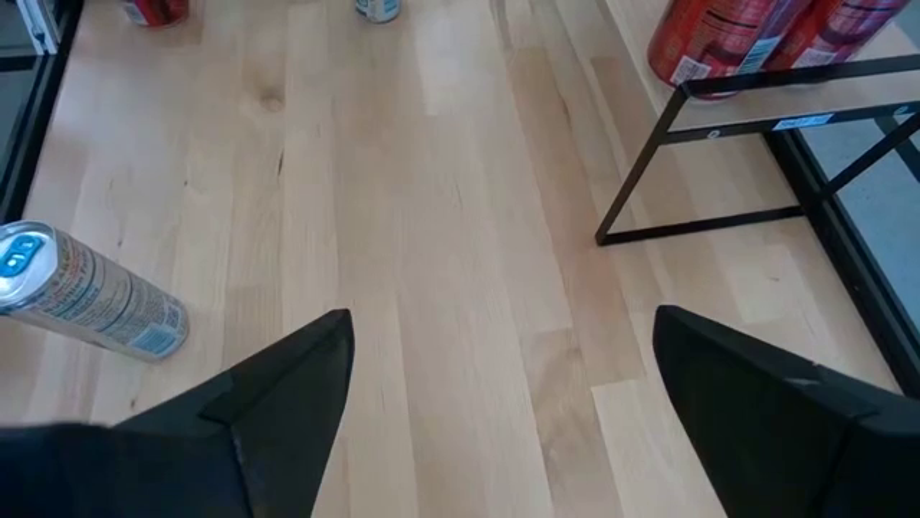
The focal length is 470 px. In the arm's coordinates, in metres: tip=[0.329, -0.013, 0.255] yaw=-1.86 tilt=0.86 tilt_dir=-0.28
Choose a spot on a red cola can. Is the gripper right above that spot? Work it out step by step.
Red cola can: at (716, 38)
Where the gripper would land: (474, 457)
Error right in the image ≈ 0.127 m
Error up in the image ≈ 0.188 m
Image right, in the arm's axes = (cos(yaw), sin(yaw)) = (cos(-1.86), sin(-1.86)) = (-0.285, -0.958)
Image up, in the arm's axes = (-sin(yaw), cos(yaw)) = (0.958, -0.285)
Move = error right × image right + error up × image up = 0.127 × (-0.285, -0.958) + 0.188 × (0.958, -0.285) = (0.144, -0.175) m
New position = tip + move = (0.329, -0.013) + (0.144, -0.175) = (0.473, -0.188) m
Length of the move = √(0.144² + (-0.175)²) = 0.227 m
Lined up (within 0.02 m)? 0.227 ≥ 0.02, so no
